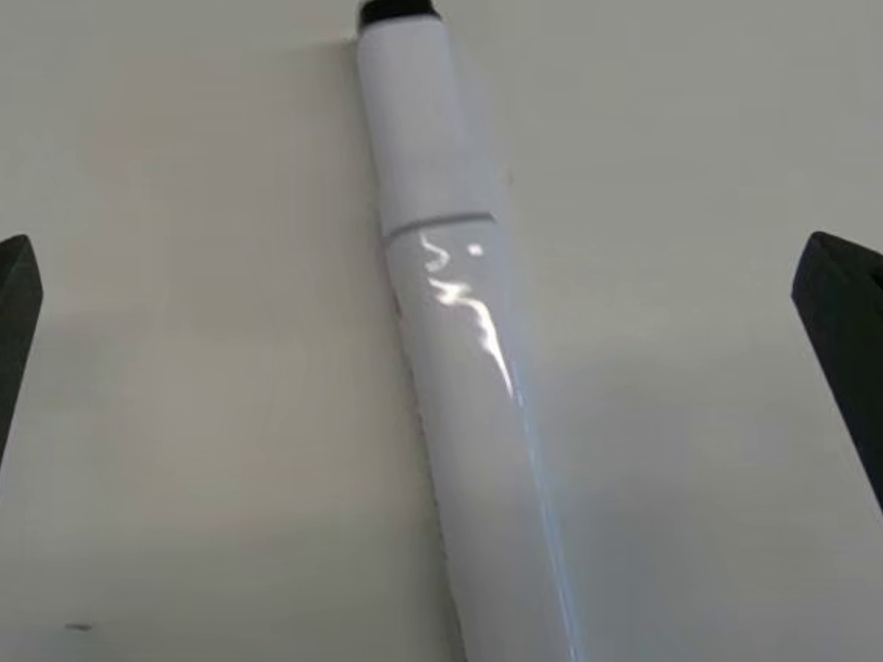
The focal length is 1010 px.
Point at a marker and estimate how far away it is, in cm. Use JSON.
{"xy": [446, 254], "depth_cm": 14.8}
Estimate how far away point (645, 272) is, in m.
0.161
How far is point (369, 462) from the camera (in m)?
0.151
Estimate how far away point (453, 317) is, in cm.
14.6
